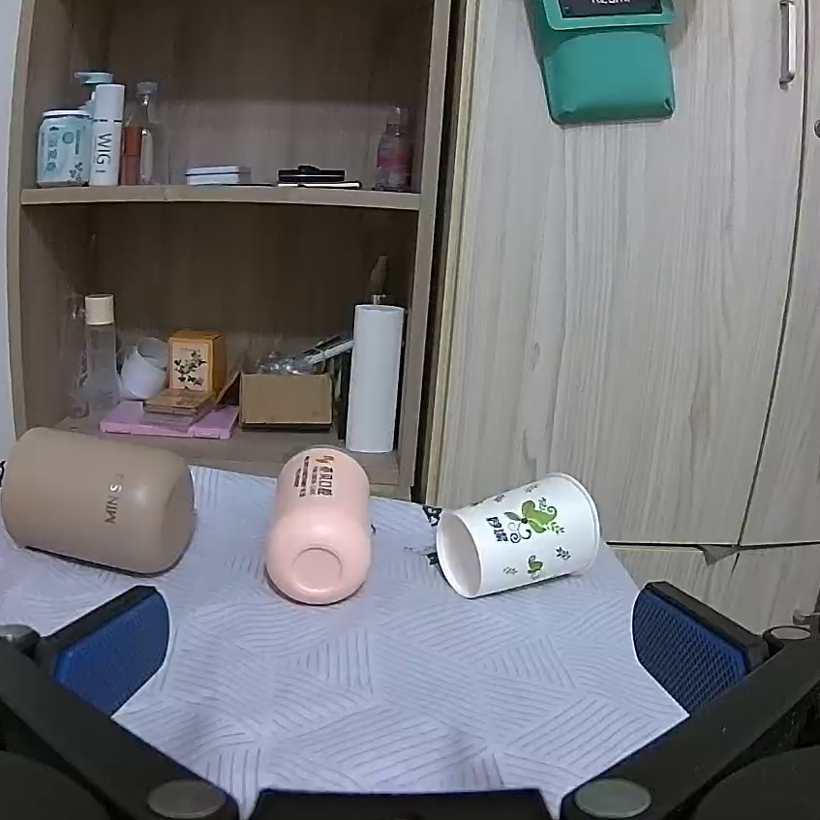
Operator: Someone wants to drag the pink cup at (319,527) to the tan cup at (97,501). Do they drag it right or left in the picture? Format: JSON
Robot: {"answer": "left"}
Operator: Is the pink cup at (319,527) under 0.1 m across? Format: JSON
Robot: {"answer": true}
